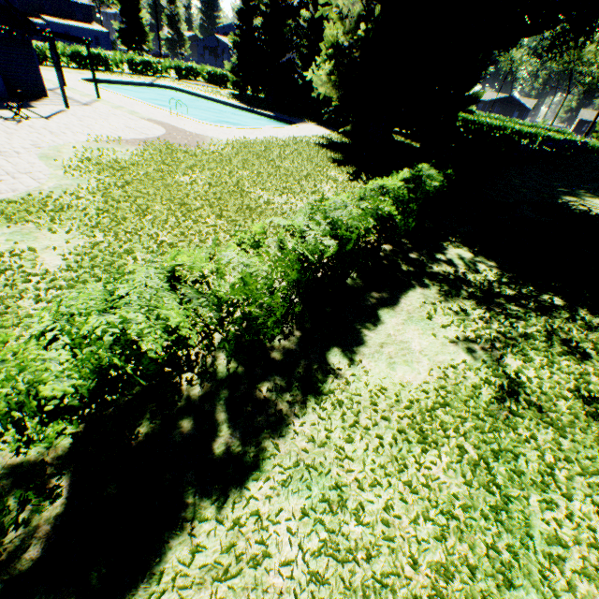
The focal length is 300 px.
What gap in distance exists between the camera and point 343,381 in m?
4.67

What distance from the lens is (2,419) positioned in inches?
84.7

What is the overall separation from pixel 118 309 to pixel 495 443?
4.84m

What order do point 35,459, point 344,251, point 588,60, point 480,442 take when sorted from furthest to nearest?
1. point 588,60
2. point 344,251
3. point 480,442
4. point 35,459

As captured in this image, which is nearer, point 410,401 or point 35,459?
point 35,459

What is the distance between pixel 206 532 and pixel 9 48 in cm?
2569

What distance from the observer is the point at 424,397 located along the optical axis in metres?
4.53

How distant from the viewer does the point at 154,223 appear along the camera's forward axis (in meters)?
7.94

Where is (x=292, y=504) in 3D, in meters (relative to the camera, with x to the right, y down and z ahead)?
(-0.07, 2.19, 3.20)

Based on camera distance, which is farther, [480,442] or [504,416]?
[504,416]

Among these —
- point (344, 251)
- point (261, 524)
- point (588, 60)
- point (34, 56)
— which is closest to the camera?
point (261, 524)

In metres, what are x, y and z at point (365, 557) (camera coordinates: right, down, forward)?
(0.62, 2.41, 2.80)

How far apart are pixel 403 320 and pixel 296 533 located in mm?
4311

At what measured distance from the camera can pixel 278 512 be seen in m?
3.09

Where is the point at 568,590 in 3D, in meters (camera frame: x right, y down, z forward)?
(2.46, 2.66, 2.74)

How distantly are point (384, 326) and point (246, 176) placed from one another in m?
9.28

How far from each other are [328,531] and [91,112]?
22.9 meters

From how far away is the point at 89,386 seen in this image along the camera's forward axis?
2500 millimetres

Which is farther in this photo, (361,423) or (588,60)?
(588,60)

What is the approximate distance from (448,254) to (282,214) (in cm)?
539

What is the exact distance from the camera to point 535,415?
4.29 metres

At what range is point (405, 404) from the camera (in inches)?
170

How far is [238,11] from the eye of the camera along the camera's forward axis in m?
32.9
